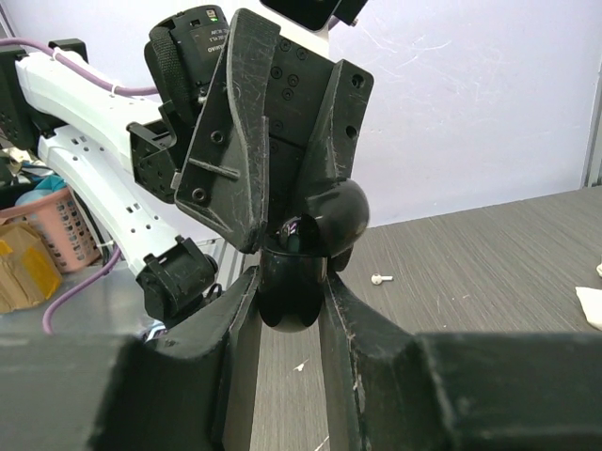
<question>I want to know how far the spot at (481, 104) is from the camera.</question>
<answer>Looks like 26.8 inches.</answer>
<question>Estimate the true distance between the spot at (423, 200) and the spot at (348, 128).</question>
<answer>roughly 24.8 inches</answer>
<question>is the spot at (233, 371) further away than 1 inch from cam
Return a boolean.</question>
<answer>True</answer>
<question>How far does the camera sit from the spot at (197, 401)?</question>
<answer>Around 2.1 inches.</answer>
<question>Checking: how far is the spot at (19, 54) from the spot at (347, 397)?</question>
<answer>Just about 18.3 inches.</answer>
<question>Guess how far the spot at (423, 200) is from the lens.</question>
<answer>Its depth is about 30.3 inches.</answer>
